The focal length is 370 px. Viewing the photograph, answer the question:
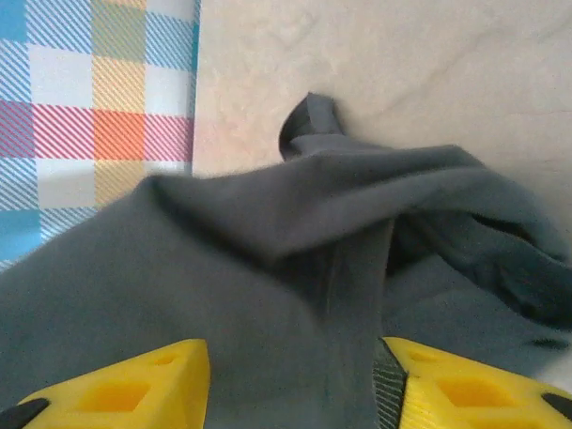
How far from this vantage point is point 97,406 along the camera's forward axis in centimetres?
6.8

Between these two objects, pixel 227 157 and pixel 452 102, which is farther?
pixel 227 157

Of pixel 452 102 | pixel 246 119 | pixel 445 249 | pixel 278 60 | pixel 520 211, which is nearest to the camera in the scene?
pixel 520 211

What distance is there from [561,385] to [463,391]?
22.9 cm

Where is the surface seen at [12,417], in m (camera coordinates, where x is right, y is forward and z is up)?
(-0.045, 0.060, -0.033)

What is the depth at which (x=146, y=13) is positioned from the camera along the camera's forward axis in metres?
0.64

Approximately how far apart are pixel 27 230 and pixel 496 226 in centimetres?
68.9

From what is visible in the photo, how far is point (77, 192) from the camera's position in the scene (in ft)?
2.12

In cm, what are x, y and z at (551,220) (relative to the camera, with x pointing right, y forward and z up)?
(16.9, 23.2, -0.4)

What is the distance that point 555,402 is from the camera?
0.06 m

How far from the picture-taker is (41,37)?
564 millimetres

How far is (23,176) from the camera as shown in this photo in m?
0.59

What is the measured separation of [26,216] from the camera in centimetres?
61.1

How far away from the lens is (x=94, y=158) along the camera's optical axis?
0.65m

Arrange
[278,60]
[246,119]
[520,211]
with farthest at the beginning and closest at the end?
[246,119], [278,60], [520,211]

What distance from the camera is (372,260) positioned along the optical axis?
223 mm

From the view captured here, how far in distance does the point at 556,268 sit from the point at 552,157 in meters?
0.07

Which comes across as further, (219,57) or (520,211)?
(219,57)

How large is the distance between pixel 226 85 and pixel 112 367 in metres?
0.55

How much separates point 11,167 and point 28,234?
0.377 feet

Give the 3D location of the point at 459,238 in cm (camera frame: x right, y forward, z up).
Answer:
(11.5, 24.2, -1.6)

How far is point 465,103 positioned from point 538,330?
16.5 cm

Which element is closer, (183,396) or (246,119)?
(183,396)
